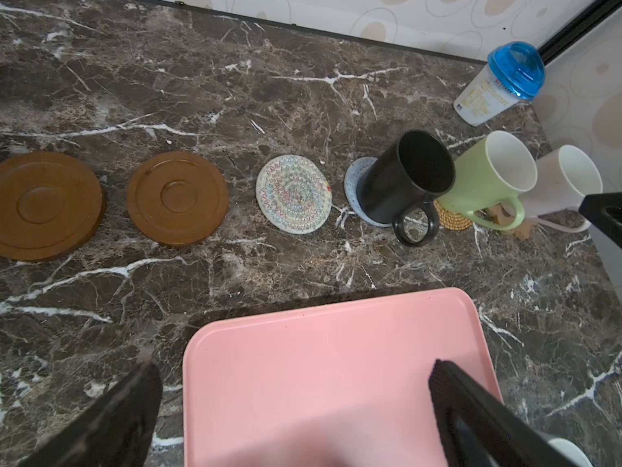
Query: Would the brown wooden disc be to the right of the fingers in this picture?
Options: No | Yes
Result: No
Query: Which object is closer to the gripper's fingertips, the pink tray at x=331, y=351 or the whitish woven coaster at x=293, y=193?
Options: the whitish woven coaster | the pink tray
Result: the pink tray
Query: Is the pink tray at x=331, y=351 down or up from the brown wooden disc as it appears in the image?
Options: up | down
Result: down
Query: Does a 10 cm forward stroke of the gripper carry the fingertips past the brown wooden disc?
Options: No | Yes
Result: No
